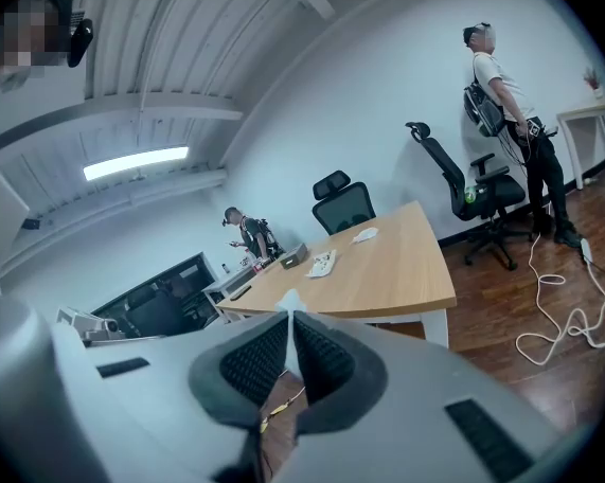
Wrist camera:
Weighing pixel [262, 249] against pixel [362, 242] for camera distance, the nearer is pixel [362, 242].
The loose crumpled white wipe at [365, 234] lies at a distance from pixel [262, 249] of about 1.4 metres.
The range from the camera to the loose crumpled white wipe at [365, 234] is 0.7 metres.
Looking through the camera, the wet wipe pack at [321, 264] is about 0.6 metres away.
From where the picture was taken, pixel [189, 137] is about 1.9 metres away.
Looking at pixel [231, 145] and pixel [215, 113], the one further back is pixel [231, 145].
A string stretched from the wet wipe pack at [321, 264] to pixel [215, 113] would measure 2.3 metres.
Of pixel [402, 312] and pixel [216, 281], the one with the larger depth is pixel [216, 281].
